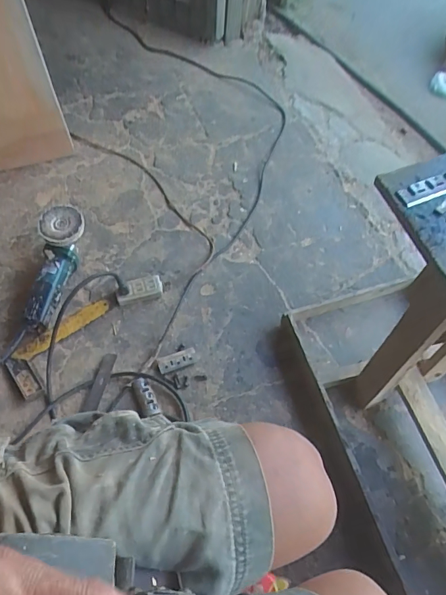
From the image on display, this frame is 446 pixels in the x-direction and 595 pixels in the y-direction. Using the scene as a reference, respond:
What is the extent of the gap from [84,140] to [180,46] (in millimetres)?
491

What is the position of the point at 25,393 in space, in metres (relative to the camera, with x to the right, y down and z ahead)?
(-0.386, 0.188, 0.850)

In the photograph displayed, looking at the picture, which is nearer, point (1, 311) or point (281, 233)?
point (1, 311)

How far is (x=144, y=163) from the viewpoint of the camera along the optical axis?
1.245 metres

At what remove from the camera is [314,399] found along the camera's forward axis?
0.833 meters

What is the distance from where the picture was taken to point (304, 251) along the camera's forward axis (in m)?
1.072

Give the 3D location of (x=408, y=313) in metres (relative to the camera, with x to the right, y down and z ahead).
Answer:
(0.248, 0.023, 0.616)

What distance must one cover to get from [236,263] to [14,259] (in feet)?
1.706

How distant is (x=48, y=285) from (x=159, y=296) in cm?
23.6

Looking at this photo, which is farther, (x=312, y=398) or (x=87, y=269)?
(x=87, y=269)

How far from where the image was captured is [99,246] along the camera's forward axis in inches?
41.72

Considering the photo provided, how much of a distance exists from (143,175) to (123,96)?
0.391 metres

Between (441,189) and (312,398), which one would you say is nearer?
(441,189)

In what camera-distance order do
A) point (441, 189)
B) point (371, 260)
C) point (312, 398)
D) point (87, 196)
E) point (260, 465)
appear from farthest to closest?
point (87, 196)
point (371, 260)
point (312, 398)
point (441, 189)
point (260, 465)

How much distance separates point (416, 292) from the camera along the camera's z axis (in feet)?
1.933

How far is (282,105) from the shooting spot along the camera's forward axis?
137.5cm

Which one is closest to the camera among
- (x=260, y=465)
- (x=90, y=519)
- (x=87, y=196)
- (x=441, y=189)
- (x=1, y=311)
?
(x=90, y=519)

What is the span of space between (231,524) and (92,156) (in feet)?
3.698

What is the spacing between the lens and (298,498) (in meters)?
0.337

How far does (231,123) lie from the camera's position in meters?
1.380

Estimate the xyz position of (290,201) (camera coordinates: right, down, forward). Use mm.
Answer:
(163, -231, 1143)

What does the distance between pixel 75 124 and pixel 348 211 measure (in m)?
0.799

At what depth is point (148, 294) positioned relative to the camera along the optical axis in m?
0.975
